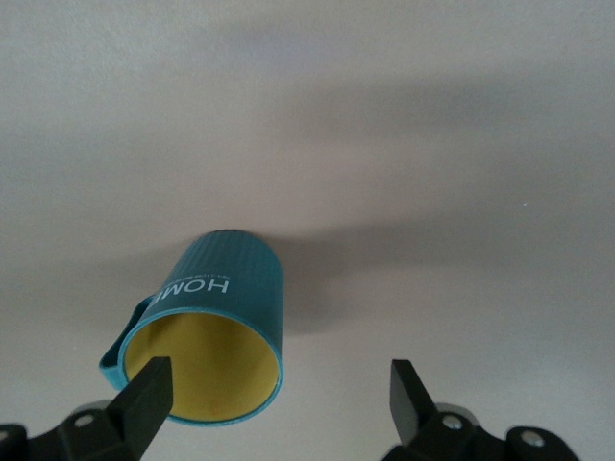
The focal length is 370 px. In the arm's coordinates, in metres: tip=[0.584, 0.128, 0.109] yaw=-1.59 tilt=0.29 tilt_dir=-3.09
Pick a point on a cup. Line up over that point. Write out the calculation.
Cup: pixel (229, 306)
Where the gripper would land: (289, 253)
Gap right in the image: about -0.027 m
Gap up in the image: about 0.013 m (measured in the arm's xy plane; from this camera angle, the point appears below the landing spot)
Image right, in the arm's axes = (cos(yaw), sin(yaw)) = (cos(-1.59), sin(-1.59)) = (-0.019, -1.000)
Image up, in the arm's axes = (-sin(yaw), cos(yaw)) = (1.000, -0.019)
Move = gap right * image right + gap up * image up = -0.027 * (-0.019, -1.000) + 0.013 * (1.000, -0.019) = (0.014, 0.027) m
Goal = tip + move = (0.584, 0.128) + (0.014, 0.027) = (0.598, 0.155) m
Distance to move = sqrt(0.014^2 + 0.027^2) = 0.030 m
Lined up before moving (within 0.02 m)? 0.030 >= 0.02, so no
